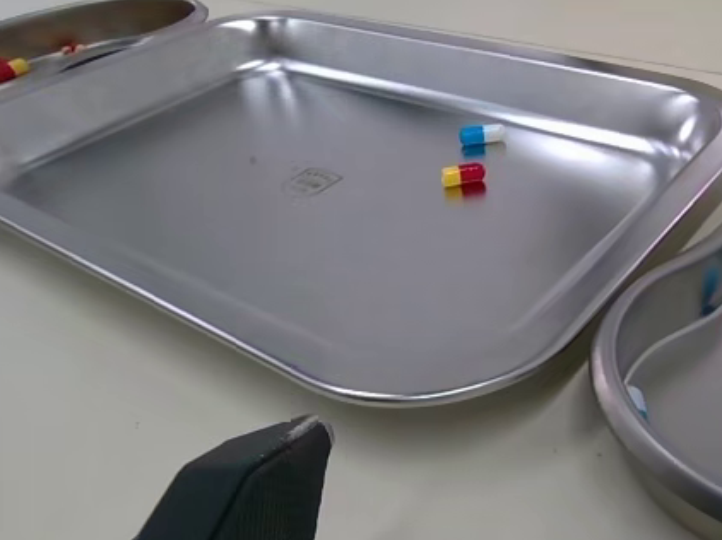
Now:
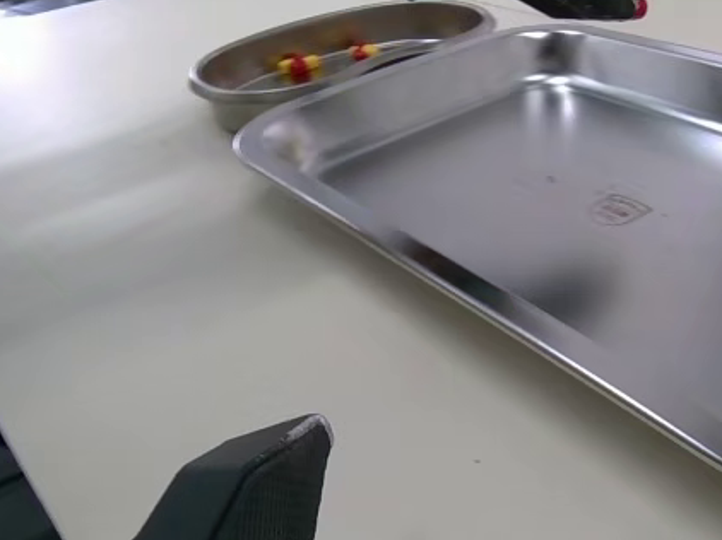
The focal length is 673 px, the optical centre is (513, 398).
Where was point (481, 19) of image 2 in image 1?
[192, 10]
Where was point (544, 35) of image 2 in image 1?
[251, 22]
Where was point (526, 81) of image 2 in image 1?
[240, 69]
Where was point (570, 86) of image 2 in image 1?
[283, 70]
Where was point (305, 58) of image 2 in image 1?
[10, 63]
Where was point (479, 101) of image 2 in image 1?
[193, 93]
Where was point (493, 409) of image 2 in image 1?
[167, 378]
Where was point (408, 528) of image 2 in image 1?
[70, 496]
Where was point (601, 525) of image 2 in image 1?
hidden
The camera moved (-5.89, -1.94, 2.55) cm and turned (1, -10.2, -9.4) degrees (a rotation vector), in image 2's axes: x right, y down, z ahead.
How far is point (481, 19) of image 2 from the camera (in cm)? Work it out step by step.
Same point in image 1: (192, 10)
Lens distortion: small
Without the rotation = (192, 10) rotated by (-1, 10.2, 9.4) degrees = (391, 12)
Disparity in x = 391 - 481 = -90 px
Pixels from centre = 391 - 513 = -122 px
Depth = (focal length * move right - pixels from centre * move ahead) / disparity = (673 * (-5.89) - (-122) * 2.55) / (-90) = (-3963.97 - (-311.1)) / (-90) = -3652.87 / (-90) = 40.6 cm
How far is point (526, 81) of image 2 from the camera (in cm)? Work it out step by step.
Same point in image 1: (240, 69)
Lens distortion: small
Without the rotation = (240, 69) rotated by (-1, 10.2, 9.4) degrees = (425, 70)
Disparity in x = 425 - 526 = -101 px
Pixels from centre = 425 - 513 = -88 px
Depth = (focal length * move right - pixels from centre * move ahead) / disparity = (673 * (-5.89) - (-88) * 2.55) / (-101) = (-3963.97 - (-224.4)) / (-101) = -3739.57 / (-101) = 37.0 cm
